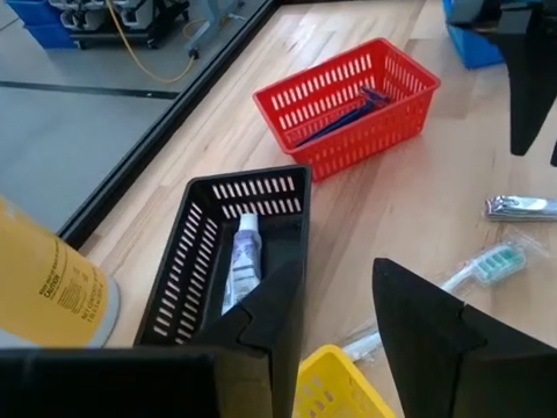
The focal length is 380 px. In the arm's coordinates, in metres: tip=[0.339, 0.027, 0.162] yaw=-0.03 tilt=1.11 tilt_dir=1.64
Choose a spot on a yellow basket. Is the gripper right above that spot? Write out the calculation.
Yellow basket: pixel (334, 393)
Going straight down, the gripper lands at: (372, 397)
Gap right in the image: about -0.023 m
Gap up in the image: about 0.012 m
Image right, in the arm's axes = (cos(yaw), sin(yaw)) = (cos(-0.03), sin(-0.03)) = (1.000, -0.030)
Image up, in the arm's axes = (-sin(yaw), cos(yaw)) = (0.030, 1.000)
Move = gap right * image right + gap up * image up = -0.023 * (1.000, -0.030) + 0.012 * (0.030, 1.000) = (-0.023, 0.013) m
New position = tip + move = (0.339, 0.027) + (-0.023, 0.013) = (0.316, 0.040) m
Distance to move = sqrt((-0.023)^2 + 0.013^2) = 0.026 m
Lined up (within 0.02 m)? 0.026 >= 0.02, so no
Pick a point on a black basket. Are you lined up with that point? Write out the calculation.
Black basket: pixel (268, 192)
Going straight down, the gripper lands at: (372, 397)
Gap right in the image: about -0.070 m
Gap up in the image: about 0.176 m
Image right, in the arm's axes = (cos(yaw), sin(yaw)) = (cos(-0.03), sin(-0.03)) = (1.000, -0.030)
Image up, in the arm's axes = (-sin(yaw), cos(yaw)) = (0.030, 1.000)
Move = gap right * image right + gap up * image up = -0.070 * (1.000, -0.030) + 0.176 * (0.030, 1.000) = (-0.065, 0.178) m
New position = tip + move = (0.339, 0.027) + (-0.065, 0.178) = (0.274, 0.205) m
Distance to move = sqrt((-0.065)^2 + 0.178^2) = 0.189 m
Lined up (within 0.02 m)? 0.189 >= 0.02, so no
